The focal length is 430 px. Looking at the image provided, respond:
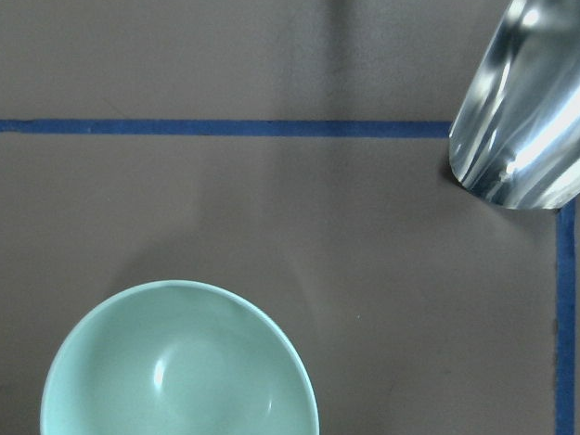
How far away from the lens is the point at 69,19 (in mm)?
285

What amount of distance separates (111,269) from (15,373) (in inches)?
3.67

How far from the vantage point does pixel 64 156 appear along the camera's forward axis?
0.279 m

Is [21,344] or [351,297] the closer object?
[351,297]

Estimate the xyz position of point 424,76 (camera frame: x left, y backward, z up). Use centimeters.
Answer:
(-7.9, -25.3, 8.3)

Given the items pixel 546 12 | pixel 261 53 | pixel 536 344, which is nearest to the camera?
pixel 546 12

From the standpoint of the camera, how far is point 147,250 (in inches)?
10.57

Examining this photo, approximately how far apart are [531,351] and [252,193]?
0.181 meters

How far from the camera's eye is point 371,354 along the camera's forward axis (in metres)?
0.248

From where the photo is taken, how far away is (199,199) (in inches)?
10.47

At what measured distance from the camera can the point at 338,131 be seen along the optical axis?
0.846 ft

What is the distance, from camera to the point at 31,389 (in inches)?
10.74

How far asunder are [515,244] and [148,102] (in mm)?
237

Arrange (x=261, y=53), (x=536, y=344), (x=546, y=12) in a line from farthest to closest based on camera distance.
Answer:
1. (x=261, y=53)
2. (x=536, y=344)
3. (x=546, y=12)

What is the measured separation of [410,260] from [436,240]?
0.019 metres

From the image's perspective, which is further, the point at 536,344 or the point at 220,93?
the point at 220,93

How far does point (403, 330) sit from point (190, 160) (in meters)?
0.163

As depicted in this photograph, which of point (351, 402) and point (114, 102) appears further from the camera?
point (114, 102)

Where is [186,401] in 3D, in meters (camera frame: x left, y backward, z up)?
(0.061, -0.254, -0.109)

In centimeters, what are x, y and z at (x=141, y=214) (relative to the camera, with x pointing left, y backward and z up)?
(9.4, -27.0, 0.2)

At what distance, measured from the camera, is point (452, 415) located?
0.240 meters

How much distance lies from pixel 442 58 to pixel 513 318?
155mm

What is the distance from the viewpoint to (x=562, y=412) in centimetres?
23.3
